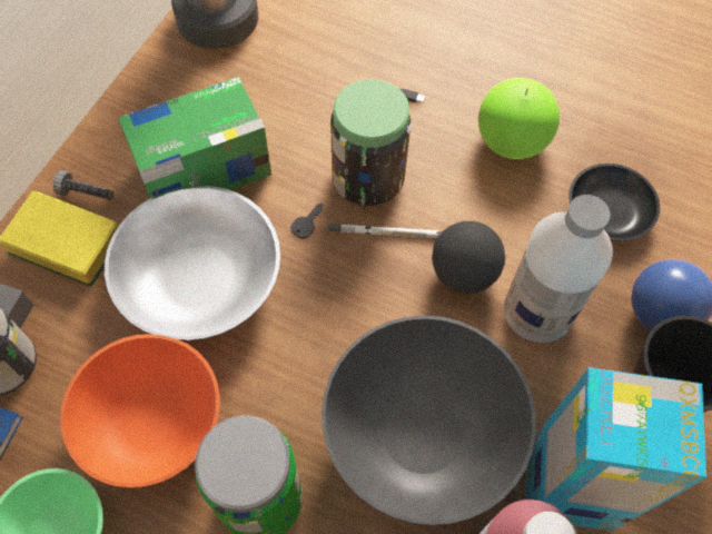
How far does the camera sit from the box @ <617, 447>? A rough figure will do. Reply in plain English.
Answer: That's 0.49m.
How far away from the viewer does the jar @ <249, 476> sit? A rough figure will do. Reply in plain English.
Answer: Approximately 0.54m.
Can you estimate how far the box @ <617, 447> is from the bowl @ <621, 197>? A rough figure will do. Reply in plain English.
Answer: Just about 0.37m.
Where along the depth axis is the bowl @ <621, 197>, counting from the camera? A rough figure will do. Reply in plain English.
Answer: About 0.79m from the camera.
Give me the depth of the surface at <572, 23>. A rough figure will do. Reply in plain English.
Answer: The surface at <572, 23> sits about 0.90m away.
What's the camera's distance to the surface at <185, 266>? A rough figure will do. Reply in plain English.
Answer: Estimated at 0.75m.
Please compute the straight-line distance between the surface at <625, 452> and the jar @ <249, 476>. A rough figure will do. Reply in plain English.
Answer: I'd say 0.24m.
